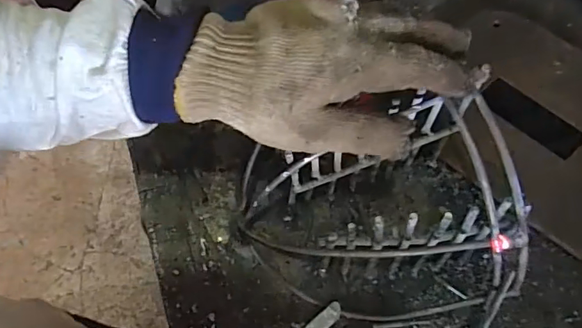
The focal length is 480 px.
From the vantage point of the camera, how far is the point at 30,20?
27.5cm

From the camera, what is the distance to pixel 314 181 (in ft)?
1.236

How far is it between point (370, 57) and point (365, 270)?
0.193 meters

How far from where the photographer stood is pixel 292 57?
265mm

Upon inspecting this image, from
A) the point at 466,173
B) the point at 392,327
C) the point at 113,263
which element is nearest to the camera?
the point at 392,327

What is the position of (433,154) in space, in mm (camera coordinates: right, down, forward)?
(126, -8, 431)

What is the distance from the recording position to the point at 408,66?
0.912ft

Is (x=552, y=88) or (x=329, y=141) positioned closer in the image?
(x=329, y=141)

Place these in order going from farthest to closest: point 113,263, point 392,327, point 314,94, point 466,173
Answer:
point 113,263, point 466,173, point 392,327, point 314,94

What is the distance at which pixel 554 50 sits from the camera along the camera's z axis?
476 mm

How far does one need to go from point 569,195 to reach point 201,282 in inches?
12.33

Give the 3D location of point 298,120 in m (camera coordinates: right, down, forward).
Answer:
(0.004, -0.025, 0.273)

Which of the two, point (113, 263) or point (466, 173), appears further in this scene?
point (113, 263)

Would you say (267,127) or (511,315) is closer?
(267,127)

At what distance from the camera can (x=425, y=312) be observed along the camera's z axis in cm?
37.5

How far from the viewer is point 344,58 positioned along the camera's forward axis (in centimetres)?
26.6

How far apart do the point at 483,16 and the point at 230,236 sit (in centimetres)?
33.7

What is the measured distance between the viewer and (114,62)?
10.18 inches

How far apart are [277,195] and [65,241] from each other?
113.3 centimetres

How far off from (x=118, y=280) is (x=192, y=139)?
38.86 inches

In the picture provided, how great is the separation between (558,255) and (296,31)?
29.4cm

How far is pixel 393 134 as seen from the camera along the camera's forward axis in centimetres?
28.7

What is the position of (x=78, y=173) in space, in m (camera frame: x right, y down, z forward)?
(-0.643, 0.030, 1.434)
